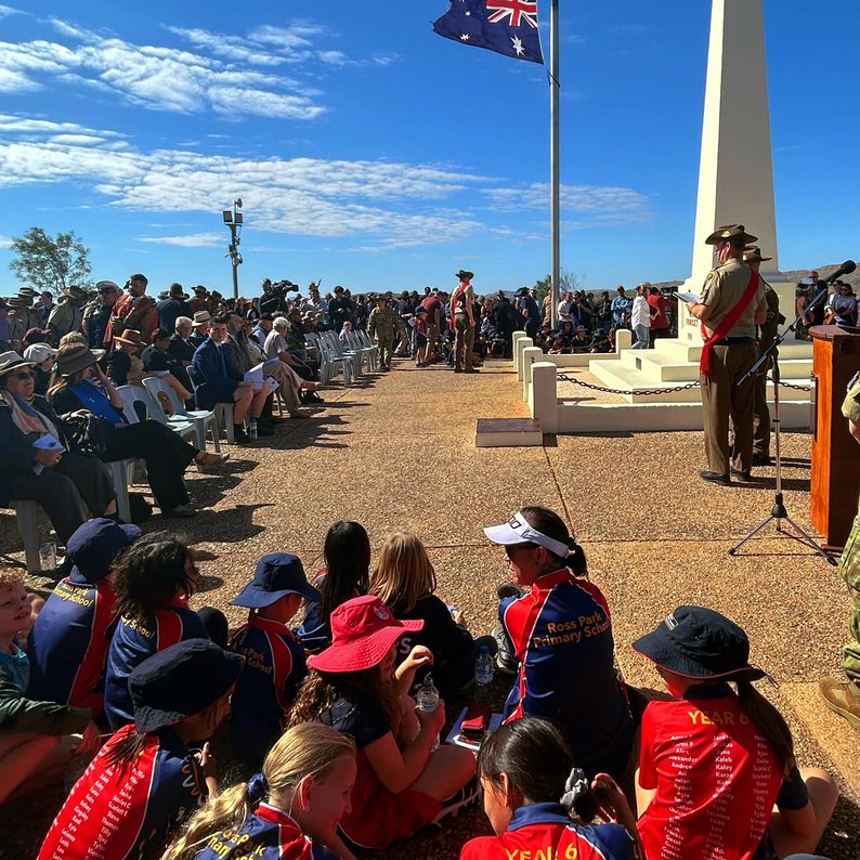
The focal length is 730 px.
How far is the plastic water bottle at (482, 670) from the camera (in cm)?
333.0
